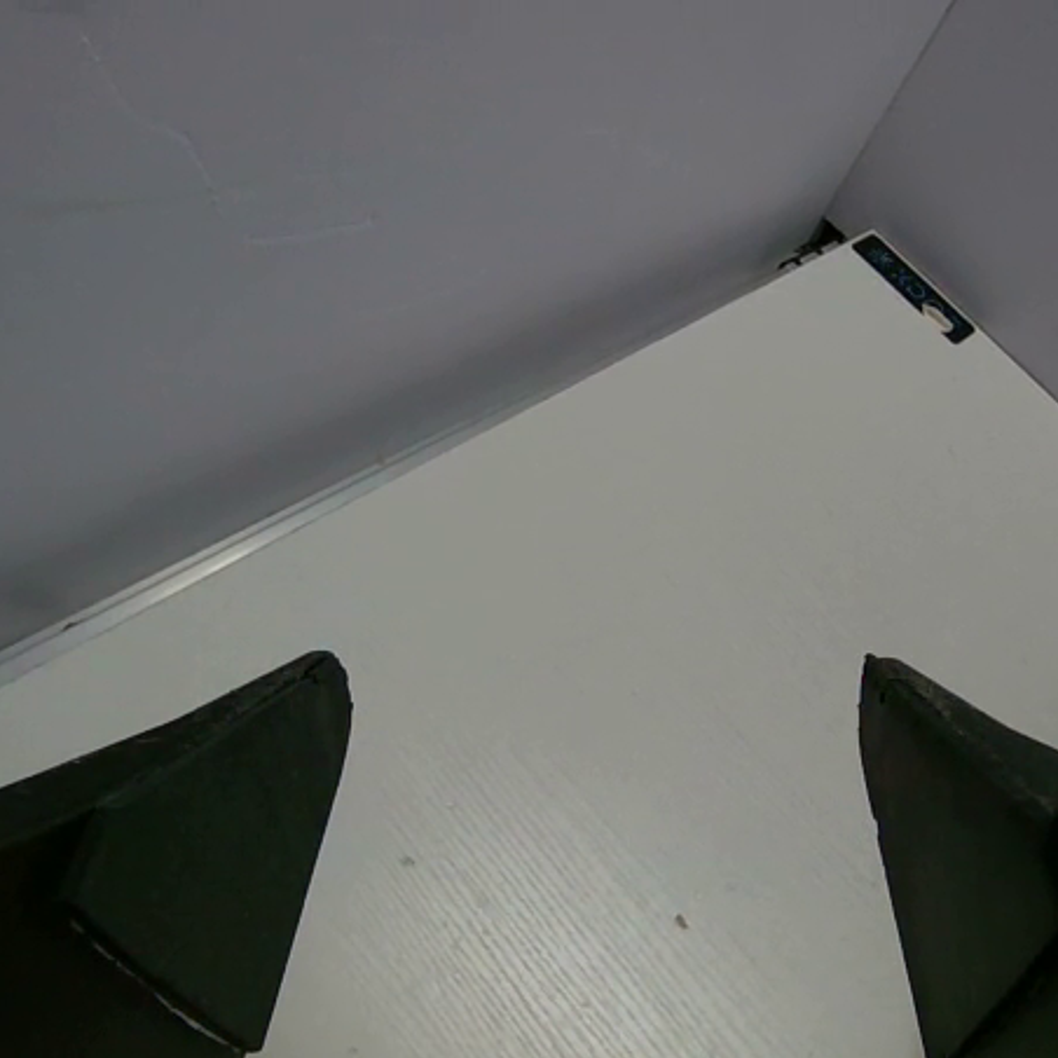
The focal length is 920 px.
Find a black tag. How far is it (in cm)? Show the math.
Pixel: (909, 282)
Endpoints: (861, 238), (965, 336)
Size in pixels = sqrt((965 - 861)^2 + (336 - 238)^2) = 143 px
Actual size: about 11.0 cm
Depth = focal length * actual size / size in pixels = 920 * 11.0 / 143 = 70.8 cm
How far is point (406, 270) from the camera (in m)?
0.404
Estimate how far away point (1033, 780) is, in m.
0.091
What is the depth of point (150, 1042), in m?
0.090
